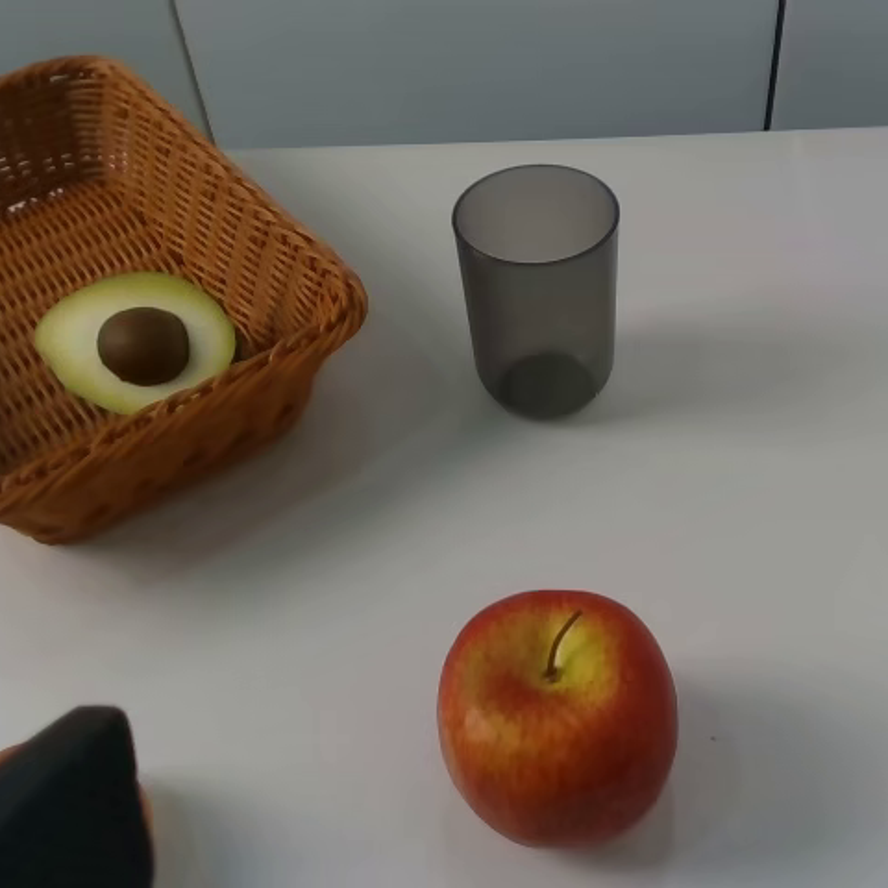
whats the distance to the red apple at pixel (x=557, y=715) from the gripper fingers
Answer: 22.2 centimeters
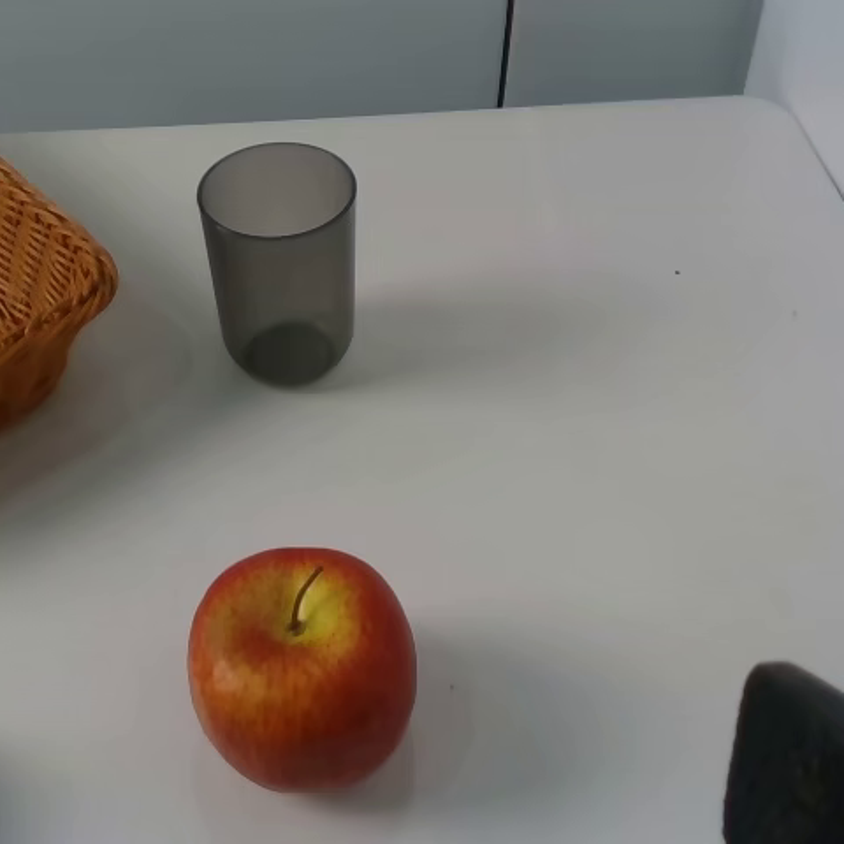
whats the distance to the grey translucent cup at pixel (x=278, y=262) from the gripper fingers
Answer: 34.3 centimeters
